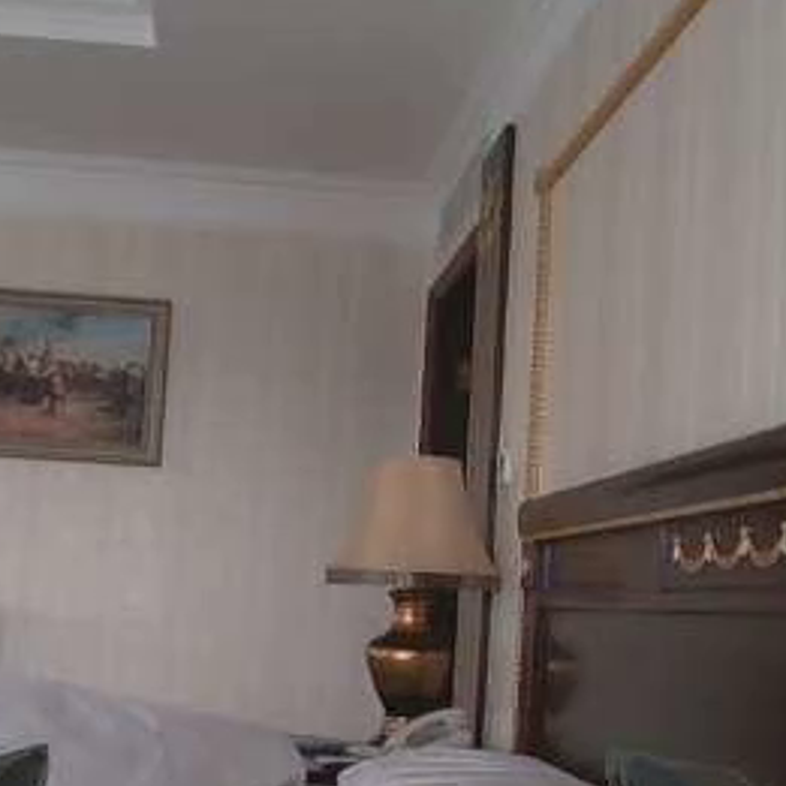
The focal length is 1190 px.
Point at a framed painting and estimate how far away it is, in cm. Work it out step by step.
Location: (58, 377)
Opposite edges: (48, 456), (59, 297)
Apparent size = √((59 − 48)² + (456 − 297)²) = 159 px
Actual size ≈ 56.5 cm
Distance from the camera = focal length × actual size / apparent size = 1190 × 56.5 / 159 = 422.9 cm
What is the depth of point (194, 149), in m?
4.038
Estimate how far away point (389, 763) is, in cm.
204.5
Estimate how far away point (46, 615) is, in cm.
407.6
